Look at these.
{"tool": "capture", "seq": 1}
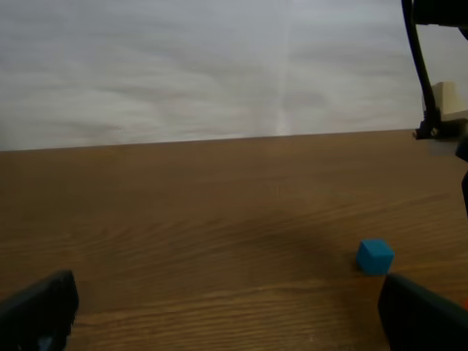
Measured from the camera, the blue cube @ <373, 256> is 341 mm away.
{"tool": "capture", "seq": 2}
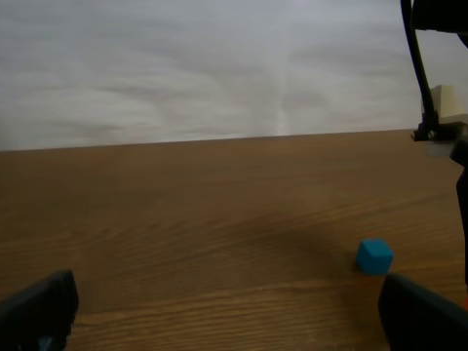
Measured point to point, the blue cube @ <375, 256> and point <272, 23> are 435 mm apart.
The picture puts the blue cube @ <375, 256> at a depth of 342 mm.
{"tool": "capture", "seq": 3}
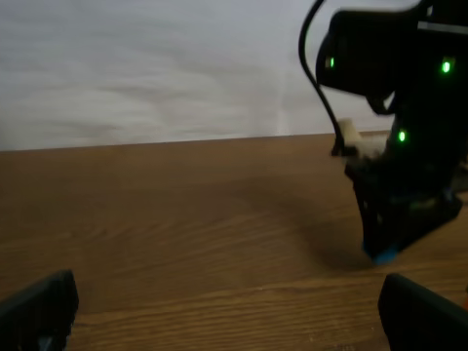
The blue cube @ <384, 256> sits 333 mm from the camera.
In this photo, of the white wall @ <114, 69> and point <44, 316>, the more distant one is the white wall @ <114, 69>.
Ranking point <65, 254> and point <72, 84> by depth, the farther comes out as point <72, 84>.
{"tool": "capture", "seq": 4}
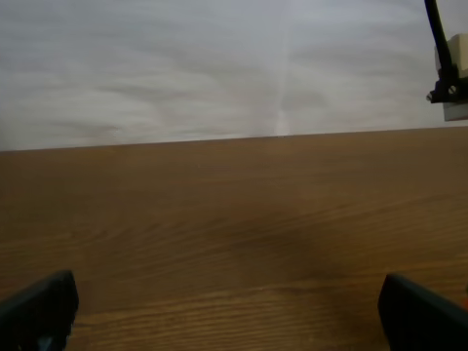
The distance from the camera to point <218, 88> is 607 mm.
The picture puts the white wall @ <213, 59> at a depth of 578 mm.
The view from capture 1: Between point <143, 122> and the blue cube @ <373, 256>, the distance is 459 mm.
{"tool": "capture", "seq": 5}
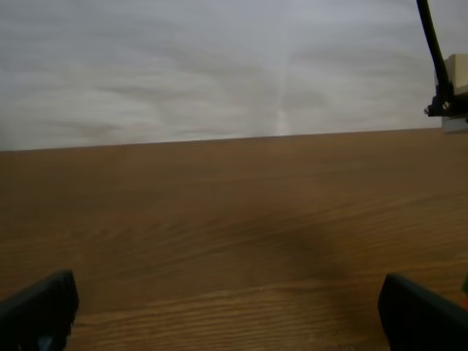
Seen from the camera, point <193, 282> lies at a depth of 328 mm.
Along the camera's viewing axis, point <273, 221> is 425 mm out.
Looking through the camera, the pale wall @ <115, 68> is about 547 mm away.
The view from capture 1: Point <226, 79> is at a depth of 602 mm.
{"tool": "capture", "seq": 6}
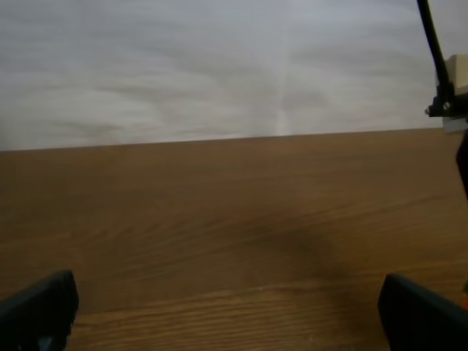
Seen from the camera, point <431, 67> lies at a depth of 689 mm.
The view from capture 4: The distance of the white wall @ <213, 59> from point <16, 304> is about 561 mm.
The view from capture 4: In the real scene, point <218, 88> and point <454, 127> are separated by 606 mm, point to point.
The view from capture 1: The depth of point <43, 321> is 82 mm.
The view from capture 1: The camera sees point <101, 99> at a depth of 566 mm.
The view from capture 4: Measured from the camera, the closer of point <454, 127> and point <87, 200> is point <87, 200>.
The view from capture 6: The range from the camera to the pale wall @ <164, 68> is 567 mm.
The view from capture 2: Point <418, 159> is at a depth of 616 mm.
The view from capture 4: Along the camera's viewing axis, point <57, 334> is 88 mm out.
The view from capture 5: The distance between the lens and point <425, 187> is 522 mm.
